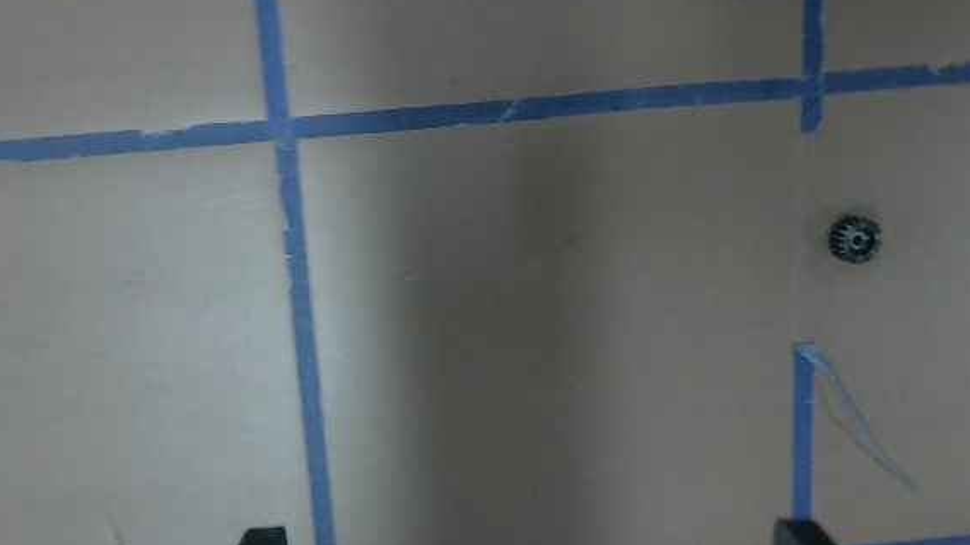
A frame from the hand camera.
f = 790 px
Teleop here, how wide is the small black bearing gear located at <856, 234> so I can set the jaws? 2.3cm.
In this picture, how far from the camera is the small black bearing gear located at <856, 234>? 37.3cm.
